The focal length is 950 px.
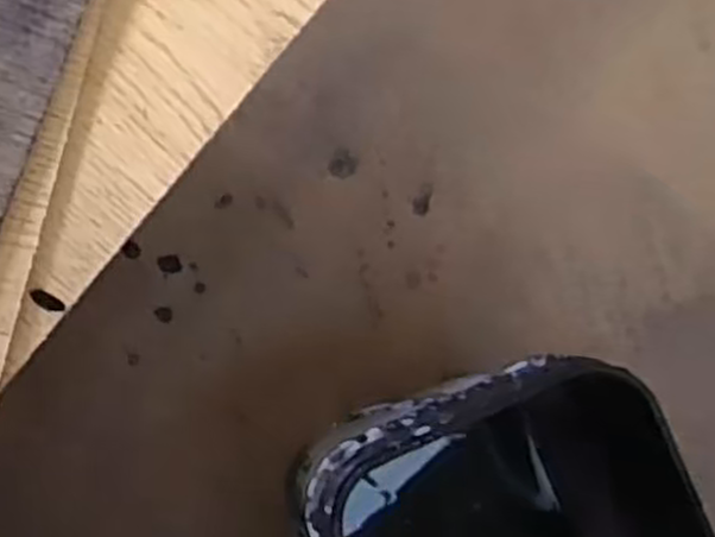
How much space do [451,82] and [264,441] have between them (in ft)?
1.010

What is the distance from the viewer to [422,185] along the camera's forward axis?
753 mm

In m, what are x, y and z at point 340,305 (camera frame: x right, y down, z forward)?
(-0.015, 0.029, 0.735)

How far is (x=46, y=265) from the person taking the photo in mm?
442

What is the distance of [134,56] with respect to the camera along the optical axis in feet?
1.506

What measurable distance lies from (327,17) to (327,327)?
9.03 inches

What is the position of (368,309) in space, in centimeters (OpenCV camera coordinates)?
(0.7, 3.2, 73.8)

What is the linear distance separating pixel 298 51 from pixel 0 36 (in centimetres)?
32.2

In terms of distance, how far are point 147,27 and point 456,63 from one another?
0.345 meters

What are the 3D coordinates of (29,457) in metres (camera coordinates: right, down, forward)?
(-0.243, 0.140, 0.668)

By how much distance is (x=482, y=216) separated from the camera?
76.7 centimetres

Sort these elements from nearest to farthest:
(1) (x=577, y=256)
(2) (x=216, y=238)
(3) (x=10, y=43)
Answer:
(3) (x=10, y=43) < (2) (x=216, y=238) < (1) (x=577, y=256)

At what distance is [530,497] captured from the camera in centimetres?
74.0

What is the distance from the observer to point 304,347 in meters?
0.723

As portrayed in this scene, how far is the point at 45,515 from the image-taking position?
26.21 inches

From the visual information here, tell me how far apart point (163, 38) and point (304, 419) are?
1.117 ft

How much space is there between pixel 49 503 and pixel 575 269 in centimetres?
44.9

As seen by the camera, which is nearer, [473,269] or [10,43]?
[10,43]

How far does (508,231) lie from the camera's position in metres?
0.774

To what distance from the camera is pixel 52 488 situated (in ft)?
2.196

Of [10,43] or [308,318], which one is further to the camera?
[308,318]

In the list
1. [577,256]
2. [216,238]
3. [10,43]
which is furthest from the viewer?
[577,256]
